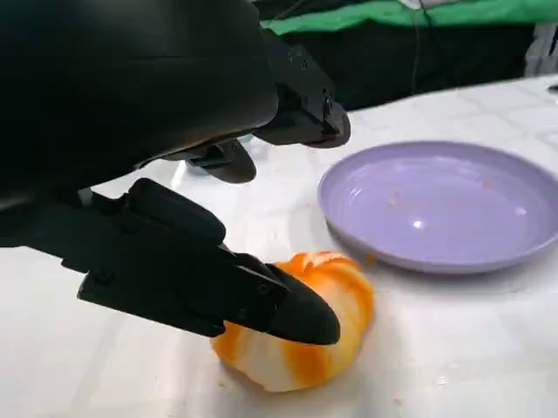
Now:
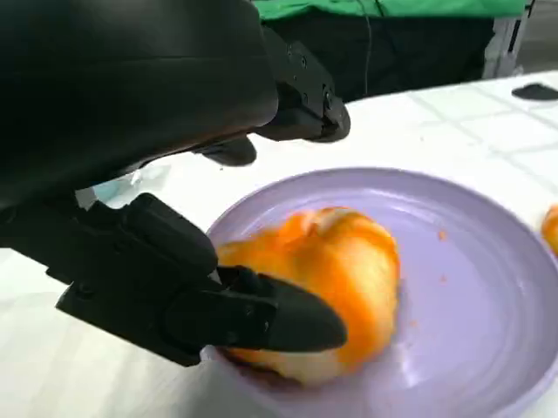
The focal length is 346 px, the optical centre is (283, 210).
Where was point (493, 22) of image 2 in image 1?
[534, 27]
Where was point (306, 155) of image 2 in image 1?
[374, 138]
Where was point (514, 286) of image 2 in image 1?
[538, 210]
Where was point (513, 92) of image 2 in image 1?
[550, 88]
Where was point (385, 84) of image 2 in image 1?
[431, 86]
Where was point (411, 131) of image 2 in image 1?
[459, 120]
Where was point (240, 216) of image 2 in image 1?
[338, 173]
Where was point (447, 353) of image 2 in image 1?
[491, 247]
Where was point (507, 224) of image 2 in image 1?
[534, 173]
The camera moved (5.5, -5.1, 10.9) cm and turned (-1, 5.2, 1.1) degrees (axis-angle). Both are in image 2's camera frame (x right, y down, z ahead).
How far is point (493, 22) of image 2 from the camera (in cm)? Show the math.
Match in image 1: (534, 27)
Lens distortion: small
Without the rotation = (534, 27) rotated by (1, -5.2, -1.1) degrees = (488, 26)
Shift in x = 488 - 493 = -5 px, too small to triangulate
Estimated depth ~ 72.0 cm
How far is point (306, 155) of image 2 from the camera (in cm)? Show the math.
Match in image 1: (374, 138)
Lens distortion: small
Without the rotation = (374, 138) rotated by (1, -5.2, -1.1) degrees = (340, 132)
Shift in x = 340 - 306 = 34 px
Pixels from centre = 340 - 283 = 57 px
Depth = (focal length * move right - pixels from centre * move ahead) / shift = (346 * 5.5 - 57 * 10.9) / 34 = (1903 - 621.3) / 34 = 1281.7 / 34 = 37.7 cm
